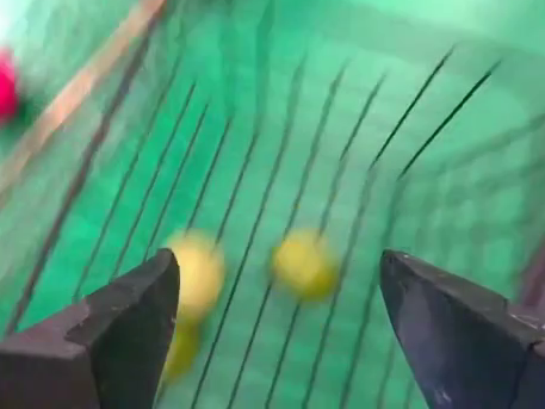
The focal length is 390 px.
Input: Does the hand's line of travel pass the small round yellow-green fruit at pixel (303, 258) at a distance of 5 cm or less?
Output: no
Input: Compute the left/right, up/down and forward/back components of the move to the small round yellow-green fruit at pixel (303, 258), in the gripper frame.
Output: right 3.0 cm, down 7.9 cm, forward 14.7 cm
